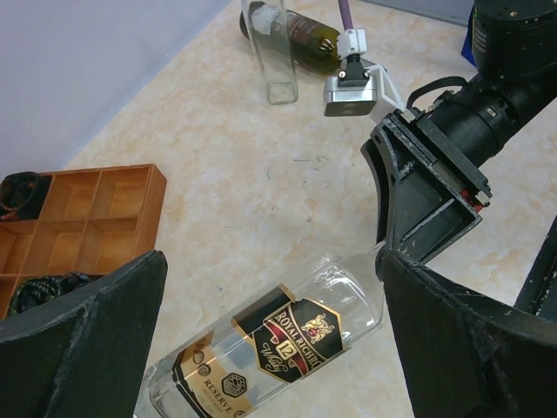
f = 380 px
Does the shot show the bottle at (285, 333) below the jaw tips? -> yes
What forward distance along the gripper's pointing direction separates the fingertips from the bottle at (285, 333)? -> 2.3 centimetres
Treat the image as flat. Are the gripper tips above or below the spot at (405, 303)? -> above
